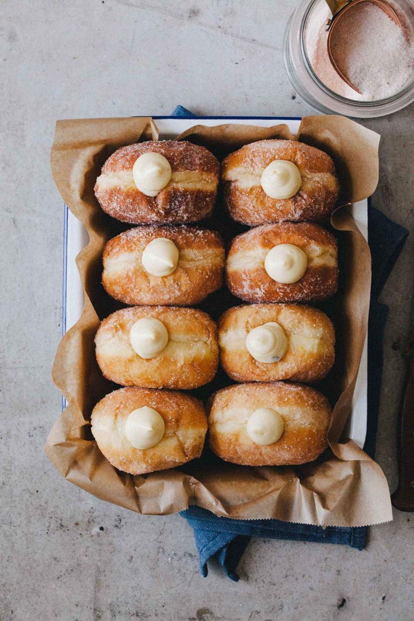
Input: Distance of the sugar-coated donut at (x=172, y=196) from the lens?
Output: Depth: 55.1cm.
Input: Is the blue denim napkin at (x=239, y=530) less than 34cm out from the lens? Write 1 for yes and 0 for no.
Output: 0
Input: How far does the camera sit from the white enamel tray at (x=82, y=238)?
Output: 58.4cm or so.
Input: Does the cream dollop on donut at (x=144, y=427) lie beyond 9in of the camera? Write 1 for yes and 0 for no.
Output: 1
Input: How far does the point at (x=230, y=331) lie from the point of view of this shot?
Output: I'd estimate 56.9cm.
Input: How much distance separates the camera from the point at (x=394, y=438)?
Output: It's 64.0cm away.
